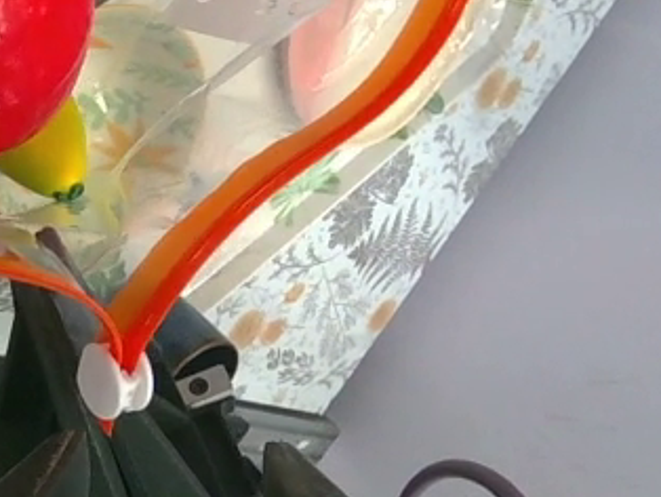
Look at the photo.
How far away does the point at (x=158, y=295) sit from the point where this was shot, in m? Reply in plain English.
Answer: The camera is 0.176 m from the point at (x=158, y=295).
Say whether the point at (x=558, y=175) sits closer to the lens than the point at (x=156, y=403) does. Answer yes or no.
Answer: no
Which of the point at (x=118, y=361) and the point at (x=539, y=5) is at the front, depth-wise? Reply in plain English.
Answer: The point at (x=118, y=361) is the nearer one.
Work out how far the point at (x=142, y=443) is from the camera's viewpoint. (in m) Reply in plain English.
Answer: Looks like 0.182 m.
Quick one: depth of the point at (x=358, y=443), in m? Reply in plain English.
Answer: The depth is 0.911 m.
